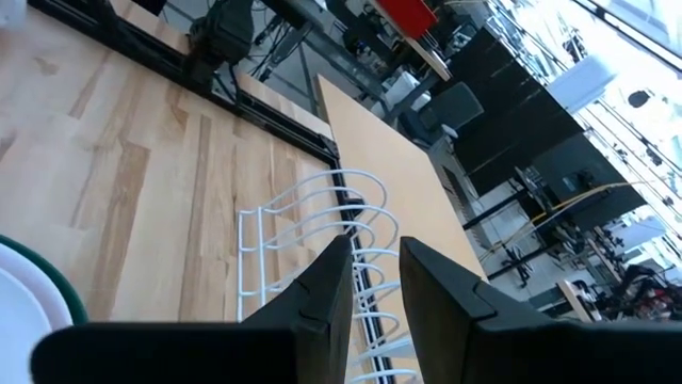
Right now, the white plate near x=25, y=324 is 12.2 inches from the gripper tips.
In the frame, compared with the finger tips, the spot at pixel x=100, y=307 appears lower.
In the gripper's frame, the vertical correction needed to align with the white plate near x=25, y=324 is 5.2 inches down.
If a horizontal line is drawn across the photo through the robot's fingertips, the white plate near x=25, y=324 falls below it.
